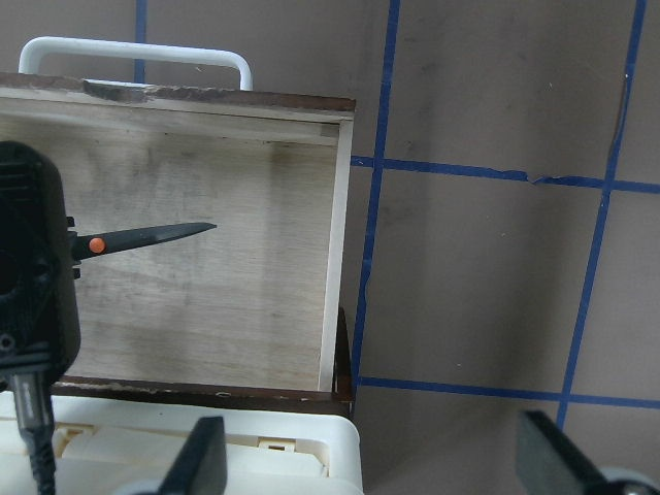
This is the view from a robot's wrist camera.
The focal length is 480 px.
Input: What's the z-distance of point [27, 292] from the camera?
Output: Approximately 16.6 centimetres.
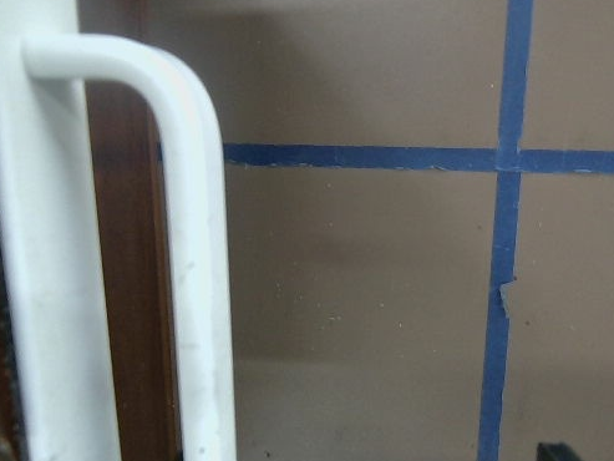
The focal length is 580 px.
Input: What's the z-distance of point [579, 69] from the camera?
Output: Approximately 23.2 centimetres.
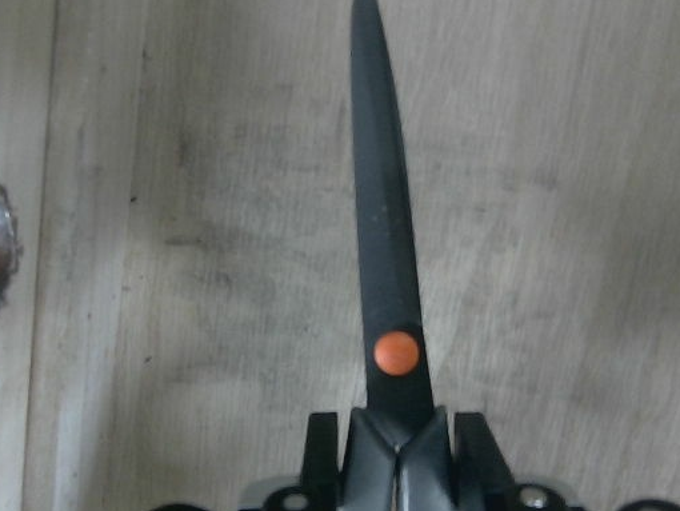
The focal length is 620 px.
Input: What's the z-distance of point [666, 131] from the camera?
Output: Approximately 19.0 centimetres.
